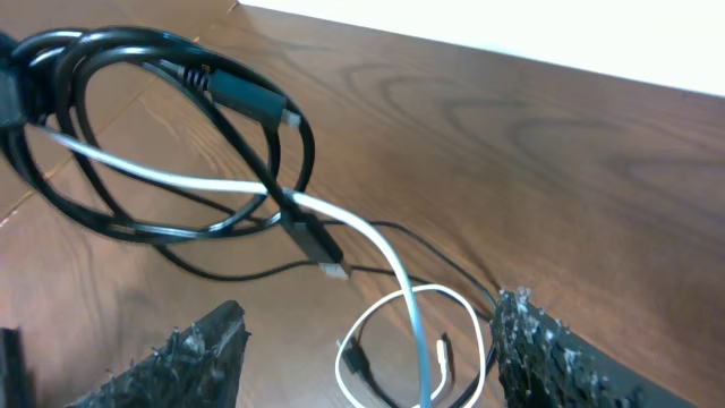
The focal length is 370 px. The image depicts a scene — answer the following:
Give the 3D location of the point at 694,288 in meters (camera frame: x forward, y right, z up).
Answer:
(0.272, 0.251, -0.064)

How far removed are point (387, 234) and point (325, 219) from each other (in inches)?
3.38

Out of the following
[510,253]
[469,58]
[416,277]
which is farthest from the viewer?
[469,58]

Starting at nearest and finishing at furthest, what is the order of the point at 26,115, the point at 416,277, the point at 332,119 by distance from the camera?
the point at 26,115, the point at 416,277, the point at 332,119

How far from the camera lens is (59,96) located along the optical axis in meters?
0.118

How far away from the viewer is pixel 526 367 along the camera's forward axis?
67mm

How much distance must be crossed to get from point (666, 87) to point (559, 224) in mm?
186

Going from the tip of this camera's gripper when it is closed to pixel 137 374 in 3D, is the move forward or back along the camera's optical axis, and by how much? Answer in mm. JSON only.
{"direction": "back", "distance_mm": 31}

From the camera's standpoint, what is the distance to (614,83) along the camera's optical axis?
389 millimetres

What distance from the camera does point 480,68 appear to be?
477 mm

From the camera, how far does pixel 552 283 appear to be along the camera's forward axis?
0.311 m

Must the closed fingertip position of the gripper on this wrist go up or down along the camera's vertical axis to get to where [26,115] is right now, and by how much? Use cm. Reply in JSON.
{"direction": "up", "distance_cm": 6.2}

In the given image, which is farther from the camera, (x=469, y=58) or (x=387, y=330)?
(x=469, y=58)

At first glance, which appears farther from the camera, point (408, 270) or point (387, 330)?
point (408, 270)

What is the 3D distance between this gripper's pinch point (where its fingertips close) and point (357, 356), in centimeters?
26.8

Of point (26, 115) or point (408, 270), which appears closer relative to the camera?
point (26, 115)

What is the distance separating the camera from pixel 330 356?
1.160 feet

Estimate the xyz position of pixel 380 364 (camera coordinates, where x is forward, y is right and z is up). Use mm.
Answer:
(332, 19, -147)

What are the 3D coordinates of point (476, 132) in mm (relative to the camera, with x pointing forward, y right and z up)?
(425, 136, 81)

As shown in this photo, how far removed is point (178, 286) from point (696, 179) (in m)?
0.568

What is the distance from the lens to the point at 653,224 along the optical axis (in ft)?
1.000

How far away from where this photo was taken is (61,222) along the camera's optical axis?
0.690 metres

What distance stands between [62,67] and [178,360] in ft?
0.329

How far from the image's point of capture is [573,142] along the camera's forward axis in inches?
14.62

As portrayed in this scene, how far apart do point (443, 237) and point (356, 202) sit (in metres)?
0.117

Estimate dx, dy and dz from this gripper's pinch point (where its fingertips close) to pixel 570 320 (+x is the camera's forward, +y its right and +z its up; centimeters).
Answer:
(19.7, 16.9, -6.0)
